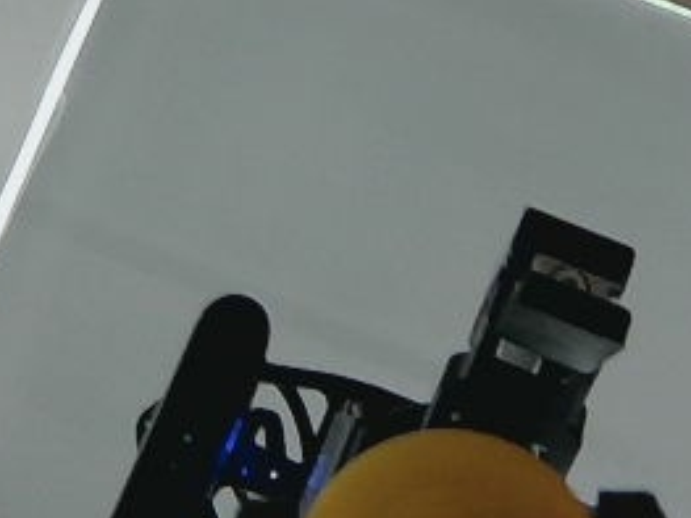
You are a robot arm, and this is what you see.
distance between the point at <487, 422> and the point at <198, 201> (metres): 2.26
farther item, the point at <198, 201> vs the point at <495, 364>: point at <198, 201>
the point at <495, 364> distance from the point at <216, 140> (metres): 2.27
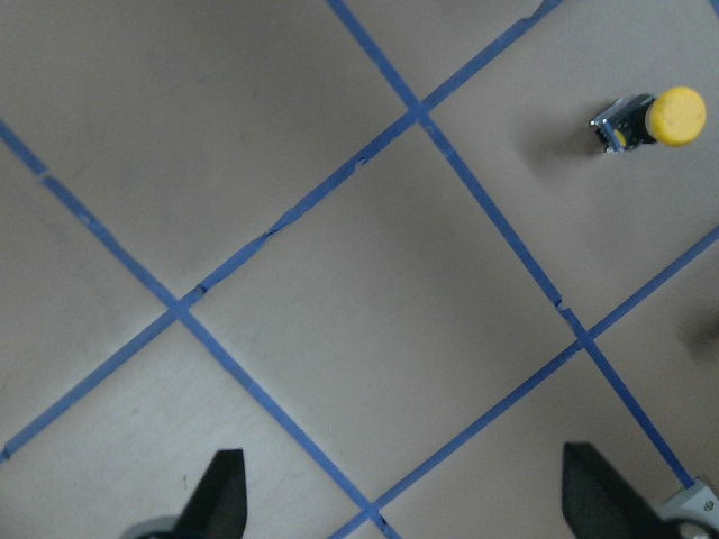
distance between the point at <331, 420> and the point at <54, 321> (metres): 0.23
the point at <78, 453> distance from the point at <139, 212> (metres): 0.20
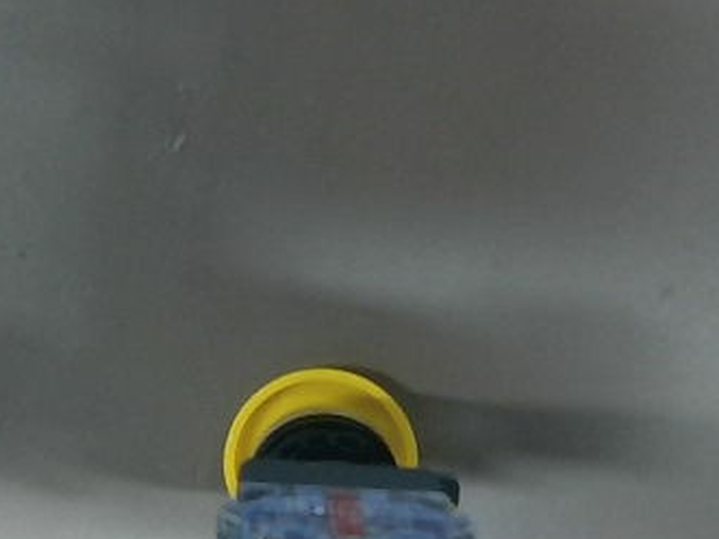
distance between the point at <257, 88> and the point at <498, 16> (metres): 0.05
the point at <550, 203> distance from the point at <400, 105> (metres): 0.04
